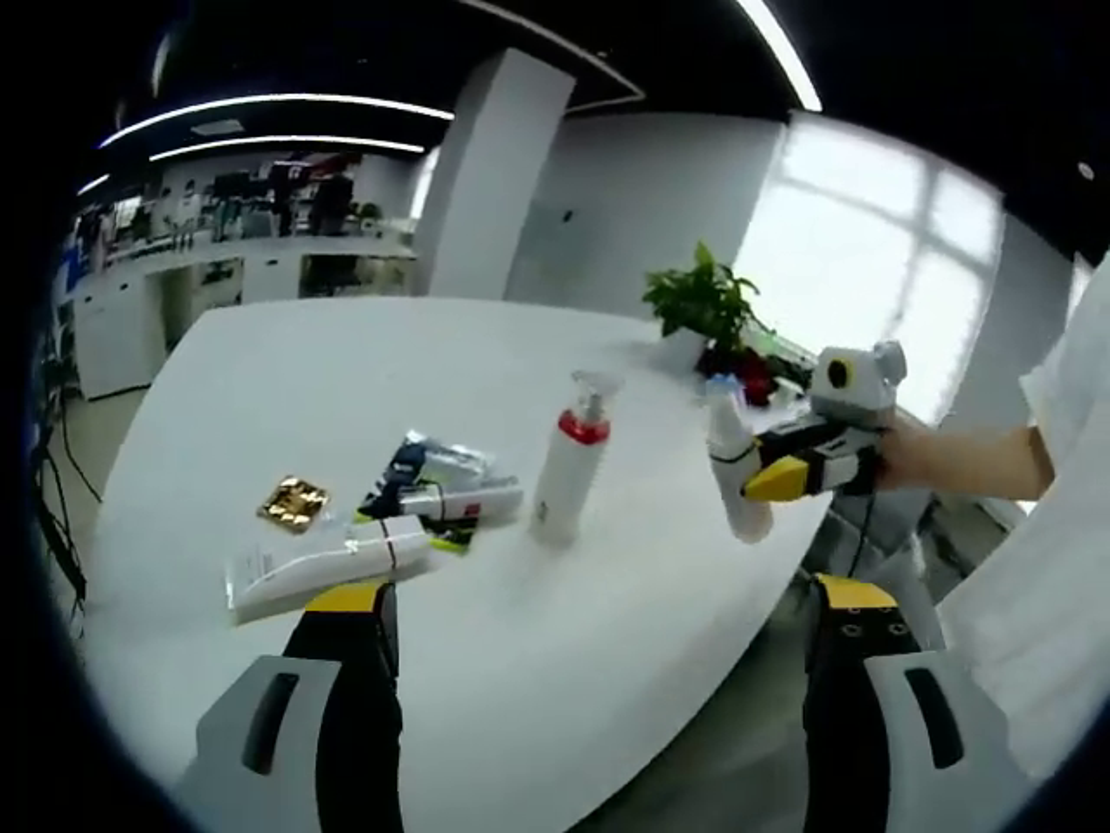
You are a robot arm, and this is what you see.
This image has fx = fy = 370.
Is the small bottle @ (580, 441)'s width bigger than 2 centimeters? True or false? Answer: True
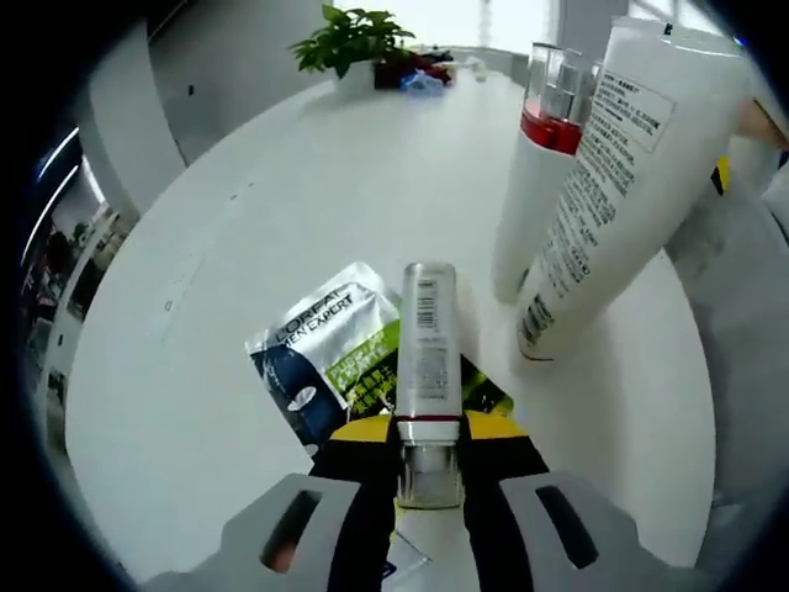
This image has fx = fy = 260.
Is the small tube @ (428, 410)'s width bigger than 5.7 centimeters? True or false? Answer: False
